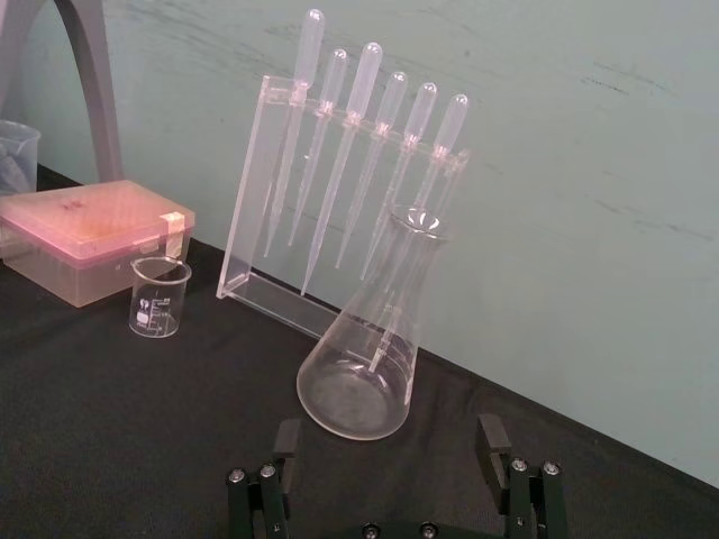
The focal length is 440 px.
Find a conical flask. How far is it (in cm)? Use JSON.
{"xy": [355, 376], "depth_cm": 34.5}
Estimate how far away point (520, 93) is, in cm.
54.6
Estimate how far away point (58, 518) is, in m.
0.204
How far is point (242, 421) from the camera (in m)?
0.284
